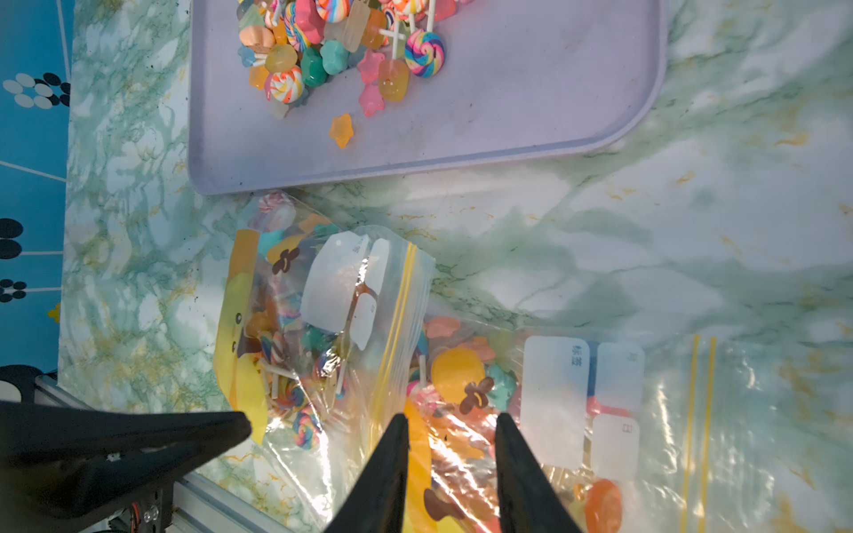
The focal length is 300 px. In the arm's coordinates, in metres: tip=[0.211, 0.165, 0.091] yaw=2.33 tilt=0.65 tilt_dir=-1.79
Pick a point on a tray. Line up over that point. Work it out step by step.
Tray: pixel (549, 80)
Where the gripper would land: (489, 377)
Error right in the image ≈ 0.028 m
Error up in the image ≈ 0.149 m
Image right, in the arm's axes = (cos(yaw), sin(yaw)) = (cos(2.33), sin(2.33)) = (-0.688, 0.725)
Image up, in the arm's axes = (-sin(yaw), cos(yaw)) = (-0.725, -0.688)
Move = error right × image right + error up × image up = 0.028 × (-0.688, 0.725) + 0.149 × (-0.725, -0.688) = (-0.127, -0.082) m
Target = tip + move = (0.211, 0.165) + (-0.127, -0.082) = (0.084, 0.083) m
Length of the move = √((-0.127)² + (-0.082)²) = 0.151 m
Lined up already (within 0.02 m)? 0.151 ≥ 0.02, so no
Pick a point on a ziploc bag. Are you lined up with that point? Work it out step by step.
Ziploc bag: pixel (327, 291)
Where the gripper would land: (489, 377)
Error right in the image ≈ -0.096 m
Error up in the image ≈ 0.038 m
Image right, in the arm's axes = (cos(yaw), sin(yaw)) = (cos(2.33), sin(2.33)) = (-0.688, 0.725)
Image up, in the arm's axes = (-sin(yaw), cos(yaw)) = (-0.725, -0.688)
Move = error right × image right + error up × image up = -0.096 × (-0.688, 0.725) + 0.038 × (-0.725, -0.688) = (0.038, -0.096) m
Target = tip + move = (0.211, 0.165) + (0.038, -0.096) = (0.249, 0.069) m
Length of the move = √(0.038² + (-0.096)²) = 0.103 m
Lined up (within 0.02 m)? 0.103 ≥ 0.02, so no
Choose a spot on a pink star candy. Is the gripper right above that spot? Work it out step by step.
Pink star candy: pixel (368, 65)
Where the gripper would land: (489, 377)
Error right in the image ≈ -0.090 m
Error up in the image ≈ 0.184 m
Image right, in the arm's axes = (cos(yaw), sin(yaw)) = (cos(2.33), sin(2.33)) = (-0.688, 0.725)
Image up, in the arm's axes = (-sin(yaw), cos(yaw)) = (-0.725, -0.688)
Move = error right × image right + error up × image up = -0.090 × (-0.688, 0.725) + 0.184 × (-0.725, -0.688) = (-0.071, -0.192) m
Target = tip + move = (0.211, 0.165) + (-0.071, -0.192) = (0.140, -0.027) m
Length of the move = √((-0.071)² + (-0.192)²) = 0.205 m
Lined up (within 0.02 m)? 0.205 ≥ 0.02, so no
